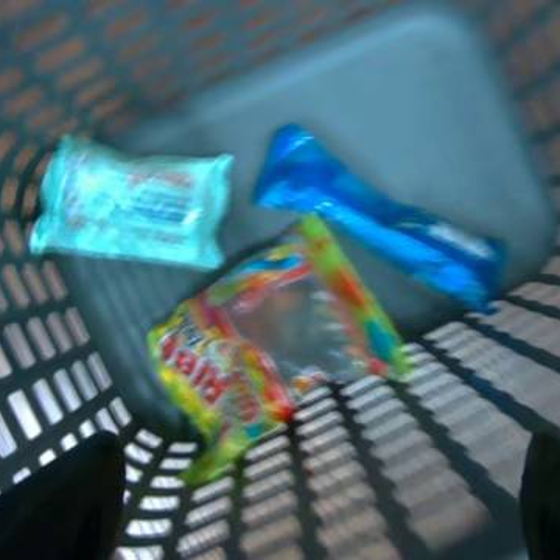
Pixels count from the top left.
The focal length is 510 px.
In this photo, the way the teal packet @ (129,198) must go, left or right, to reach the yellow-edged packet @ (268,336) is right.
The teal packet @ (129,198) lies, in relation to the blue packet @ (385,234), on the left side of it in the image.
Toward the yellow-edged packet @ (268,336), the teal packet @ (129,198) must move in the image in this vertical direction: down.
